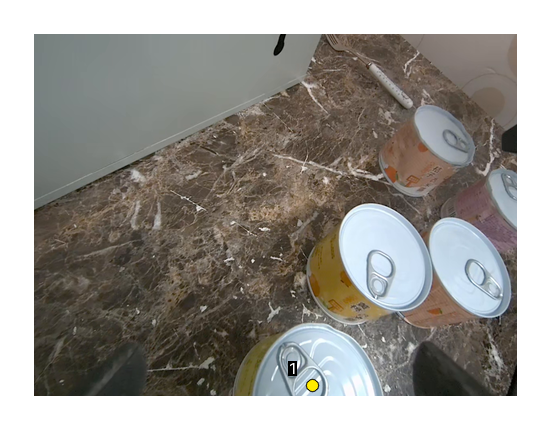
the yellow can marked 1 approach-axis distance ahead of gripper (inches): 1.1
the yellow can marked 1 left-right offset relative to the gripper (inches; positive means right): 0.8
